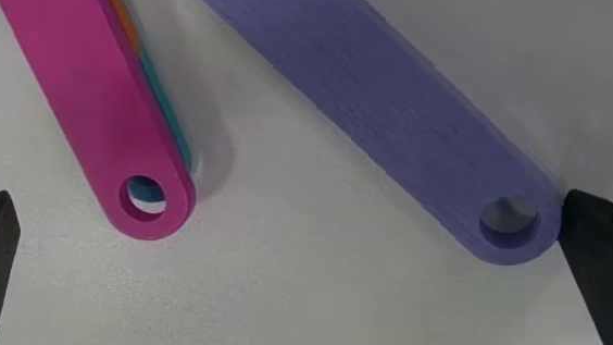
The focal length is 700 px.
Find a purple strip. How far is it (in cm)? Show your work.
Position in the image: (362, 76)
Opposite edges: (325, 115), (400, 35)
Apparent size = sqrt((400 - 325)^2 + (115 - 35)^2) = 110 px
Actual size: about 1.9 cm
Depth = focal length * actual size / apparent size = 700 * 1.9 / 110 = 12.1 cm
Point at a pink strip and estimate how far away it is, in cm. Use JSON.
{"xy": [61, 33], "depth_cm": 12.9}
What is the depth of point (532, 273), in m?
0.133
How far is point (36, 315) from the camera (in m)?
0.175
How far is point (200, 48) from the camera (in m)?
0.134
